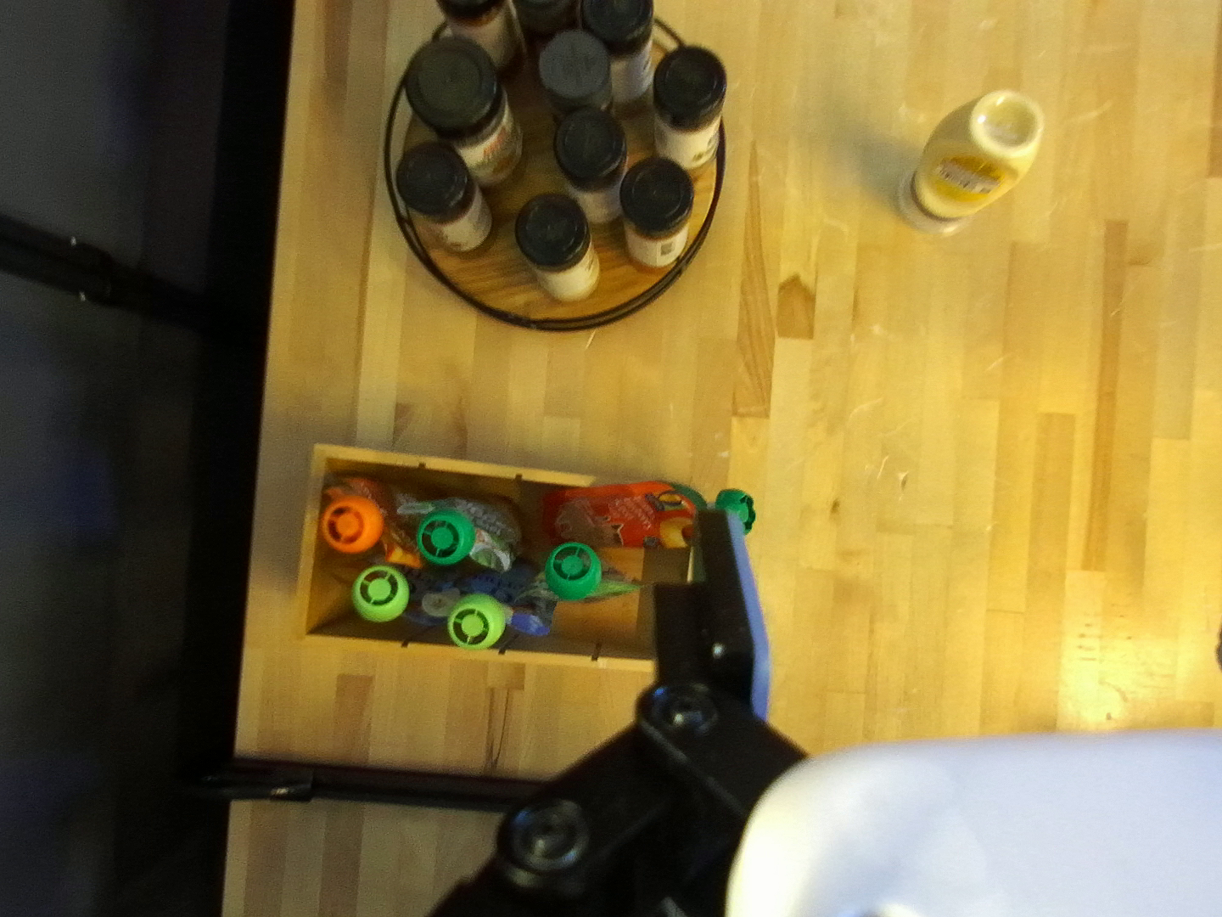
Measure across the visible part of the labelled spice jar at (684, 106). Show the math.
Physical span ≈ 4.2 cm
Opposite edges: (653, 102), (721, 112)
Span in pixels = √((721 − 653)² + (112 − 102)²) = 69 px
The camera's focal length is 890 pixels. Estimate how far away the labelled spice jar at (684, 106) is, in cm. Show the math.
Distance from the camera = focal length × physical span ÷ span in pixels = 890 × 4.2 ÷ 69 = 54.2 cm
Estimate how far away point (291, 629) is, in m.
0.67
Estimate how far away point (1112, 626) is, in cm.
65.6
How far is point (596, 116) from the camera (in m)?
0.54
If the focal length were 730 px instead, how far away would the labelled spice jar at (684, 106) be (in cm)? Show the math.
Distance from the camera = focal length × physical span ÷ span in pixels = 730 × 4.2 ÷ 69 = 44.4 cm
